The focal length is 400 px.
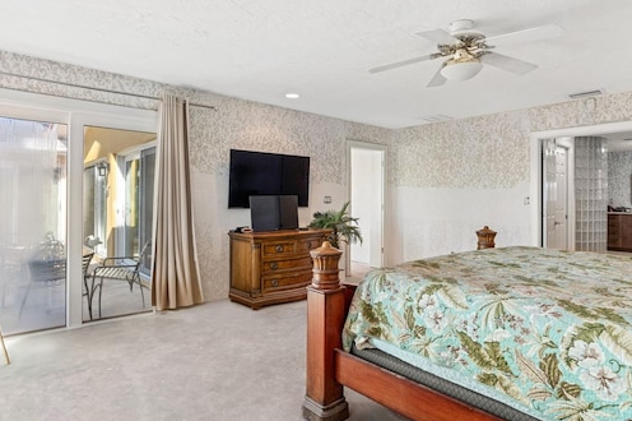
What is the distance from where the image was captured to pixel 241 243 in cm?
467

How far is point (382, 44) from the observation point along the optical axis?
309cm

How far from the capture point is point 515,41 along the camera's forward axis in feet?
7.97

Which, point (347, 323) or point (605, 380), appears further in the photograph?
point (347, 323)

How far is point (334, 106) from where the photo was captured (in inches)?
207

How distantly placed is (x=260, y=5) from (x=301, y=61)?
1.06m

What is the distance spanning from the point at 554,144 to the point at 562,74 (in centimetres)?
190

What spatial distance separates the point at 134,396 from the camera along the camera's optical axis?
252 centimetres

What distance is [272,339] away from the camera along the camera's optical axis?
350cm

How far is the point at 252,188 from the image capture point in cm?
503

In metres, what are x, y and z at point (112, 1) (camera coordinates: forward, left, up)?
(2.47, 1.26, 1.29)

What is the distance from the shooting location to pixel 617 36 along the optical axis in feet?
9.53

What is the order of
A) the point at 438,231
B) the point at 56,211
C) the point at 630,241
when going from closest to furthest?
the point at 56,211 → the point at 438,231 → the point at 630,241

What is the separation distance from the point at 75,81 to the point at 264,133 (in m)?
2.15

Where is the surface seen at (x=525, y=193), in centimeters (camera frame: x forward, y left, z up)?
(525, -275, 23)

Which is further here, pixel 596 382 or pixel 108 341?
pixel 108 341

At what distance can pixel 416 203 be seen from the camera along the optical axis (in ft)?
21.7

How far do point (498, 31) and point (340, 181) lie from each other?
3563mm

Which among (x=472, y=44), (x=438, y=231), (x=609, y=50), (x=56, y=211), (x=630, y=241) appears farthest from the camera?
(x=630, y=241)

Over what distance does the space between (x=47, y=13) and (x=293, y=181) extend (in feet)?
10.8

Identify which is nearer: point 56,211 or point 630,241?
point 56,211

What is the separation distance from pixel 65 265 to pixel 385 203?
4723 mm

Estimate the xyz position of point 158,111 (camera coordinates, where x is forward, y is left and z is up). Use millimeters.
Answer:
(4247, 1665, 1049)
